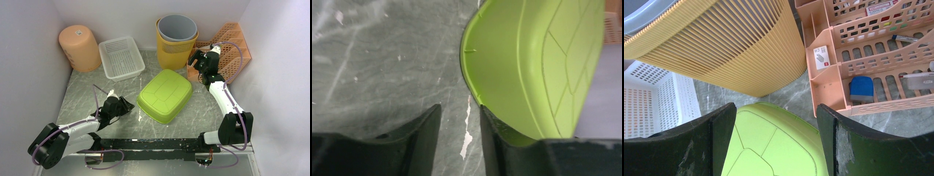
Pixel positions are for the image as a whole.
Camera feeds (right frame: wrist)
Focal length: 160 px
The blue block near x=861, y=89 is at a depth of 32cm.
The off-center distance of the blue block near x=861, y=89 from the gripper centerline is 16cm to the right.
